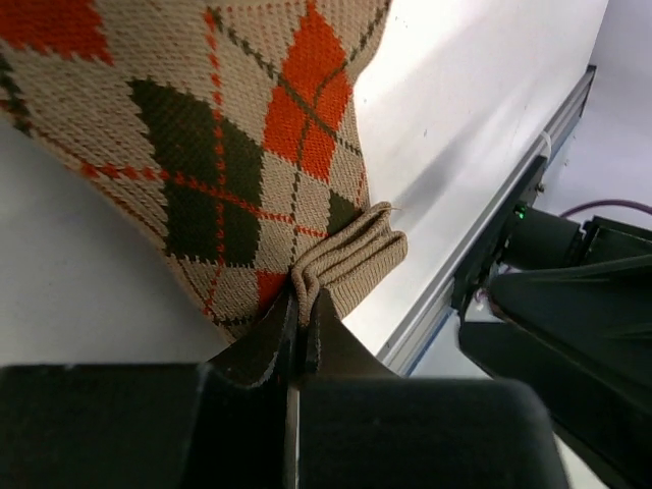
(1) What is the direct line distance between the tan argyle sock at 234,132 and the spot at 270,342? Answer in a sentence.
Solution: The 3D distance between the tan argyle sock at 234,132 and the spot at 270,342 comes to 4.8 cm.
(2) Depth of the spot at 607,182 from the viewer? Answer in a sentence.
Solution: From the viewpoint of this photo, the spot at 607,182 is 59.7 cm away.
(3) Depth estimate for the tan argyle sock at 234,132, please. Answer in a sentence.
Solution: From where the picture was taken, the tan argyle sock at 234,132 is about 8.9 cm away.
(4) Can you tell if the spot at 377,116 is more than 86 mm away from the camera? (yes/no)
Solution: Yes.
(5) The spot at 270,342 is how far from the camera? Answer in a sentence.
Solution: From where the picture was taken, the spot at 270,342 is about 9.1 cm away.
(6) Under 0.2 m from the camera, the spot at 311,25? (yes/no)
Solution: Yes.
